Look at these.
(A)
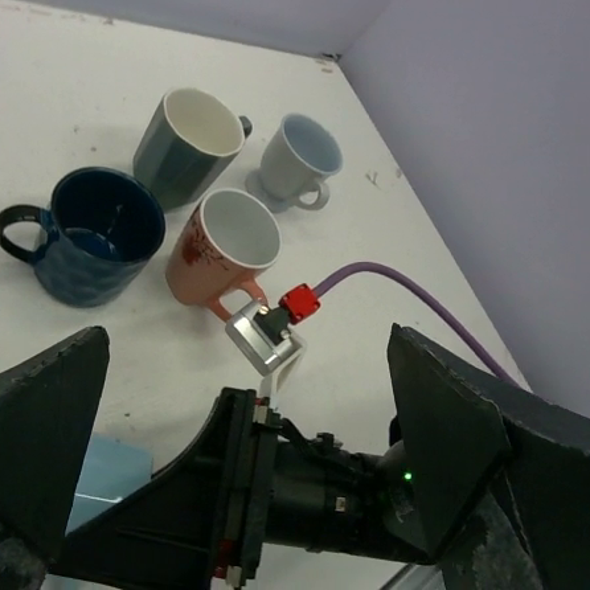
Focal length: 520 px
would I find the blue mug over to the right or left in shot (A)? Left.
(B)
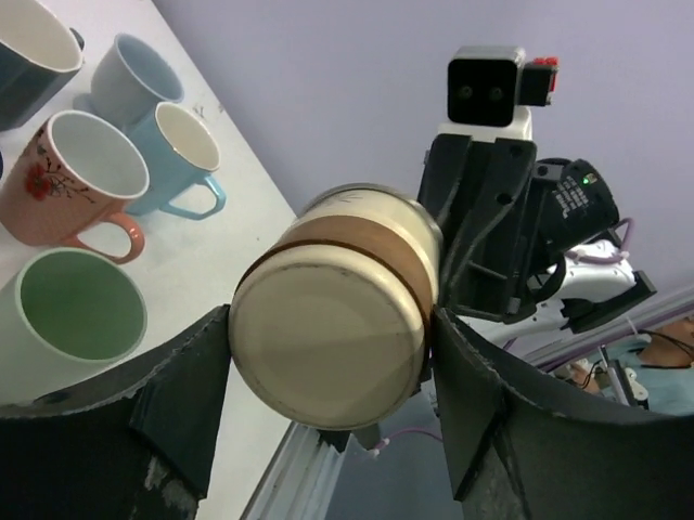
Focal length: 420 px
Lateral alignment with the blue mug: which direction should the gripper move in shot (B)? Left.
